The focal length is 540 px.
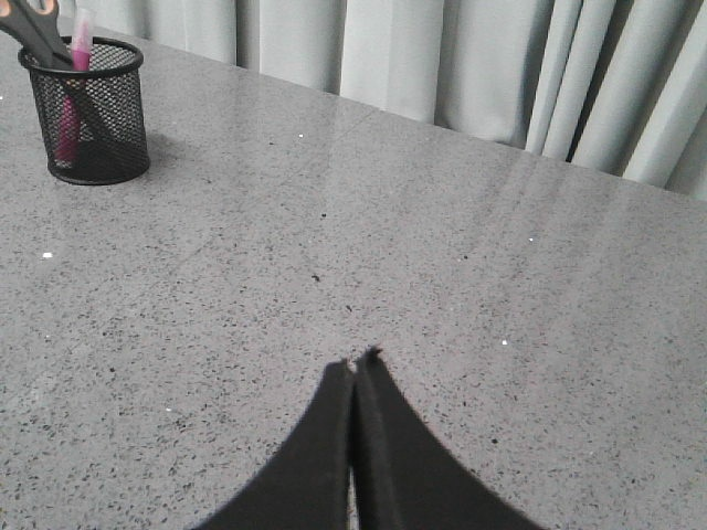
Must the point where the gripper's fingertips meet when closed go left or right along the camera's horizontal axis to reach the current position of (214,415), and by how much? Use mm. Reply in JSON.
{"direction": "left", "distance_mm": 77}

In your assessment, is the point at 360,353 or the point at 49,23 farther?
the point at 49,23

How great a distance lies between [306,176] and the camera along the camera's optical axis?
1.708 ft

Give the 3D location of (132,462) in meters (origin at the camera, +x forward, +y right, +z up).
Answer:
(0.262, -0.109, -0.100)

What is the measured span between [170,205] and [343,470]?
0.409 metres

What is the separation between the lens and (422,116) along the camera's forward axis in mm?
682

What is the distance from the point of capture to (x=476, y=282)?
0.417 meters

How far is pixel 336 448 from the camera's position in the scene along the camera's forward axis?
7.8 cm

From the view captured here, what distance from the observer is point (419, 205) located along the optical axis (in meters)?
0.502

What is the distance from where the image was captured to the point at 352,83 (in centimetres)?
69.3

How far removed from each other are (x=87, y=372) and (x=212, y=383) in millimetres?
68

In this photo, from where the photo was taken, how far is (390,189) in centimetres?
52.0

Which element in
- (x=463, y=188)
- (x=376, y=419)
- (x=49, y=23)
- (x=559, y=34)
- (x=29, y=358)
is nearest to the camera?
(x=376, y=419)

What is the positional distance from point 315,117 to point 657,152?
390 millimetres

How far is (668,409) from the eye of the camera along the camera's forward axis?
0.337m

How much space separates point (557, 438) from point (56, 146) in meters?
0.428

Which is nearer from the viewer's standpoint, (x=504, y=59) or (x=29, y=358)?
(x=29, y=358)

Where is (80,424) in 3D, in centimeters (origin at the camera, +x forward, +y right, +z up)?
(27.5, -14.0, -8.6)

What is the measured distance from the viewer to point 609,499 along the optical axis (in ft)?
0.919

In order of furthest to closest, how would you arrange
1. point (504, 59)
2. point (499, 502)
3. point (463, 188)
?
point (504, 59), point (463, 188), point (499, 502)

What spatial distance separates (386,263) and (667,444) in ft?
0.708

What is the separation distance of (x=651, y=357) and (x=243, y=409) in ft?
0.900

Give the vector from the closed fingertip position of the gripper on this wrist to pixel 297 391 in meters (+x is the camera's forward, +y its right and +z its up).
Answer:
(0.192, -0.035, -0.047)

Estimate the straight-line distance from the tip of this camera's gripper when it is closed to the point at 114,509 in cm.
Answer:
18.6

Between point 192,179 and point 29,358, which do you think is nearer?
point 29,358

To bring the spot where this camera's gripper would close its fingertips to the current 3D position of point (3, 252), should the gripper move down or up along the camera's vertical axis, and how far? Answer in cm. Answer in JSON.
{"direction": "up", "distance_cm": 3.3}

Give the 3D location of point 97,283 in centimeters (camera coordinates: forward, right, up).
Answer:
(35.9, -17.2, -2.0)
